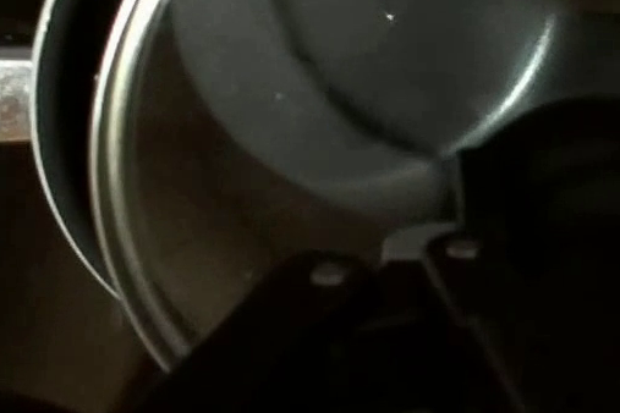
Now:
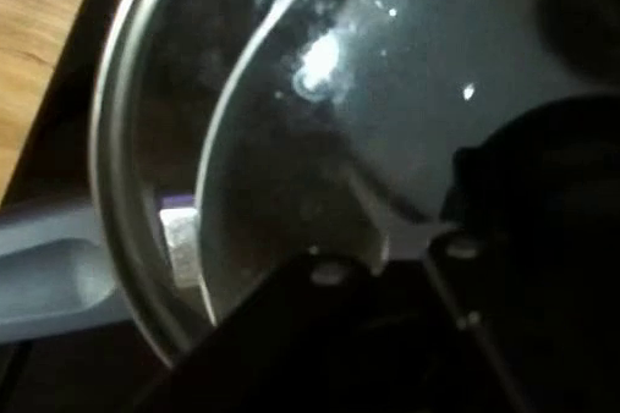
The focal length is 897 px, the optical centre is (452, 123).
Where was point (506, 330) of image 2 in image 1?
on the gripper
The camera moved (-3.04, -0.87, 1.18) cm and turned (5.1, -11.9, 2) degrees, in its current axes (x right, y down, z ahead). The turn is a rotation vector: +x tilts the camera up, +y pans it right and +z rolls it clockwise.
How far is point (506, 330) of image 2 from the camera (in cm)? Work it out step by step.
Match in image 1: it moves with the camera, so can't triangulate
Depth: about 10.0 cm
